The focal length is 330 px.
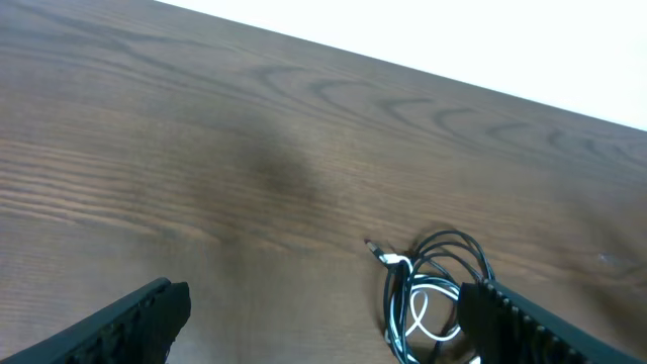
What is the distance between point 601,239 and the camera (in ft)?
1.701

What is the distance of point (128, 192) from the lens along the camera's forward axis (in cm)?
35.0

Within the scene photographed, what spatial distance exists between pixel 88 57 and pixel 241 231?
0.983ft

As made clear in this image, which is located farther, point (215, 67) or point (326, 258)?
point (215, 67)

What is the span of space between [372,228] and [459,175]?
6.97 inches

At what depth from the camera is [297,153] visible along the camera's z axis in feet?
1.416

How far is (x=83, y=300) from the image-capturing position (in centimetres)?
29.6

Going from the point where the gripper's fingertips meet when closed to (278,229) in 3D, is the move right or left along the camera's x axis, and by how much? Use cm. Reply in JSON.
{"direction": "left", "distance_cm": 5.4}

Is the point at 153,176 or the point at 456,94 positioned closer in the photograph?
the point at 153,176

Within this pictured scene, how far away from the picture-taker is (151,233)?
338mm

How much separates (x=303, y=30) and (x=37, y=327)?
487mm

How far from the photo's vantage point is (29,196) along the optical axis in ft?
1.057

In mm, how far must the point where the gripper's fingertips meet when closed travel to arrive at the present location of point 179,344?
273

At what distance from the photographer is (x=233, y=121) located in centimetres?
42.6

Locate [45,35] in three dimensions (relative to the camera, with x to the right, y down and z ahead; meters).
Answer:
(-0.351, -0.184, 0.408)

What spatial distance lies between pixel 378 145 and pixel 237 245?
243 mm

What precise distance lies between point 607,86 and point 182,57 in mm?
734

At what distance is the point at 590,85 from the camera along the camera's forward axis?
60.1 centimetres

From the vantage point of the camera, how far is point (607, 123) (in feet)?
2.221

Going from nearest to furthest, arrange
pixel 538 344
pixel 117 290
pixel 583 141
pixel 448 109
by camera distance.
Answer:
pixel 538 344, pixel 117 290, pixel 448 109, pixel 583 141

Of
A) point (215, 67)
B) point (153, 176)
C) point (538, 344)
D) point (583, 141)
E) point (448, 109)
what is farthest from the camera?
point (583, 141)

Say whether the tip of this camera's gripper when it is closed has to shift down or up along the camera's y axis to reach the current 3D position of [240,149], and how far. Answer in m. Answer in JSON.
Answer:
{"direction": "up", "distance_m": 0.075}

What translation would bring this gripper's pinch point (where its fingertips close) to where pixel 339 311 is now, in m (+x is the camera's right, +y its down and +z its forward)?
(0.015, 0.107, 0.261)

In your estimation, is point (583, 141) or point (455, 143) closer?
point (455, 143)

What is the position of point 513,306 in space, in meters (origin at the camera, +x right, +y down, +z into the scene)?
(0.044, 0.029, 0.077)

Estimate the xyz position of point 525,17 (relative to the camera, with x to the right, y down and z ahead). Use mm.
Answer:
(299, -247, 487)

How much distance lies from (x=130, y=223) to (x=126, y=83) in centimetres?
18.8
